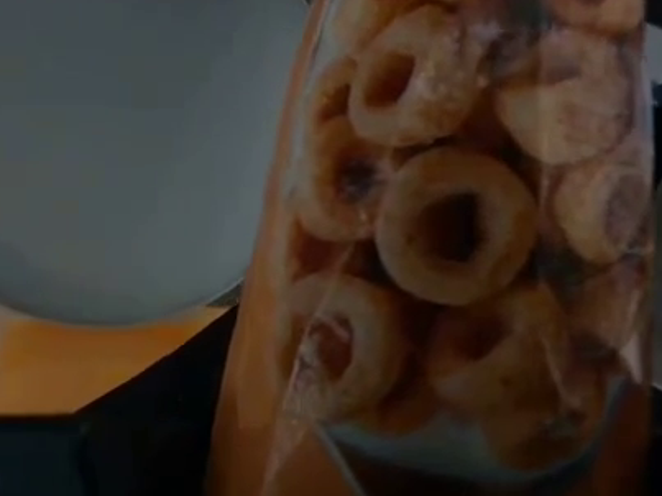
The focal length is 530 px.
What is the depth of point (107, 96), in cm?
32.1
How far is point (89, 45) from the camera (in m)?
0.307
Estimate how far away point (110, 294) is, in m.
0.351
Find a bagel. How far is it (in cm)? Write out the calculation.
Position in the image: (455, 229)
Edge pixels: (381, 207), (530, 248)
Span in pixels = sqrt((530 - 381)^2 + (248 - 207)^2) = 155 px
True span ≈ 1.6 cm
Distance from the camera = focal length * true span / span in pixels = 530 * 1.6 / 155 = 5.5 cm
